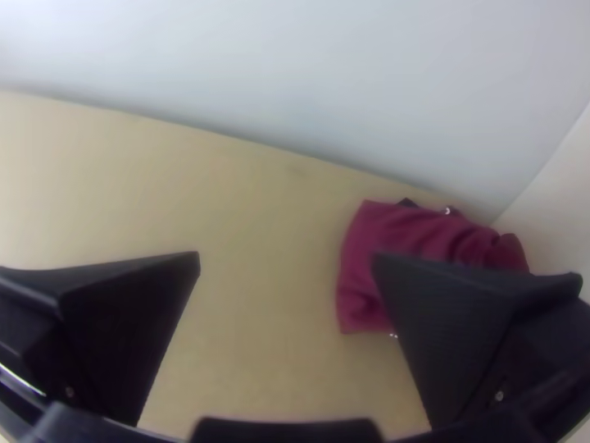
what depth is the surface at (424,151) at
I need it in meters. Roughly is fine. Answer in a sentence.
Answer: In this image, the depth of the surface at (424,151) is roughly 0.53 m.
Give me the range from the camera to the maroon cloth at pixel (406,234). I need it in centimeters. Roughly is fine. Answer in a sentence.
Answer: The distance between the lens and the maroon cloth at pixel (406,234) is 29 cm.
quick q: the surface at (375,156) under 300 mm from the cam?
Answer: no
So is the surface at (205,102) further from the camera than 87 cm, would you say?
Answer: no
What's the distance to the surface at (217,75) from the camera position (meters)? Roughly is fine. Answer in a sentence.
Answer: From the lens, the surface at (217,75) is about 0.44 m away.
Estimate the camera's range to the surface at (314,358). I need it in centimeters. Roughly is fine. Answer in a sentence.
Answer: The surface at (314,358) has a depth from the camera of 27 cm.
